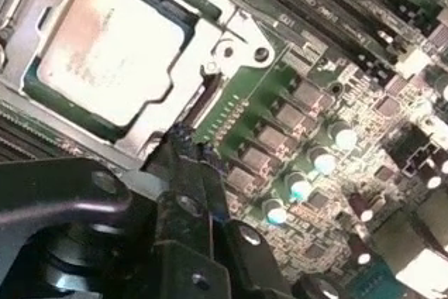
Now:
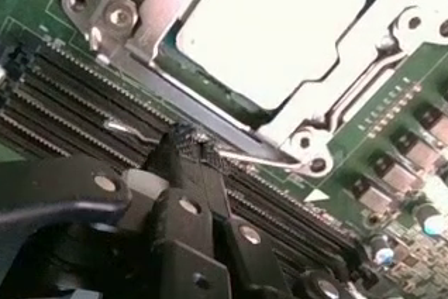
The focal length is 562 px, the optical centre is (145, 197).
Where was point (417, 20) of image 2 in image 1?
[230, 50]
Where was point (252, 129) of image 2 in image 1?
[111, 142]
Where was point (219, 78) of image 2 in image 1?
[77, 102]
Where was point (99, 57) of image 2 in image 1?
out of view
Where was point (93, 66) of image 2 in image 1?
out of view
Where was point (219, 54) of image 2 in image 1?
[73, 83]
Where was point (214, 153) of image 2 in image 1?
hidden
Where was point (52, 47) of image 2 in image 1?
out of view
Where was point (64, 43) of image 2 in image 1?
out of view
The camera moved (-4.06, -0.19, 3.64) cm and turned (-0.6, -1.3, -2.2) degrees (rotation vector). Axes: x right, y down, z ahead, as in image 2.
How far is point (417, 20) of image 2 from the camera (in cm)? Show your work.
Same point in image 1: (230, 50)
Lens distortion: small
With the camera's turn undone = (230, 50) rotated by (0.6, 1.3, 2.2) degrees = (249, 47)
Parallax in x = 249 - 417 = -168 px
Pixels from centre = 249 - 145 = 104 px
Depth = (focal length × move right - pixels from centre × move ahead) / parallax = (562 × (-4.06) - 104 × 3.64) / (-168) = (-2281.72 - 378.56) / (-168) = -2660.28 / (-168) = 15.8 cm
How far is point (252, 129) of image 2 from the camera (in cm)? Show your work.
Same point in image 1: (111, 142)
Lens distortion: small
With the camera's turn undone = (111, 142) rotated by (0.6, 1.3, 2.2) degrees = (126, 135)
Parallax in x = 126 - 252 = -126 px
Pixels from centre = 126 - 145 = -19 px
Depth = (focal length × move right - pixels from centre × move ahead) / parallax = (562 × (-4.06) - (-19) × 3.64) / (-126) = (-2281.72 - (-69.16)) / (-126) = -2212.56 / (-126) = 17.6 cm
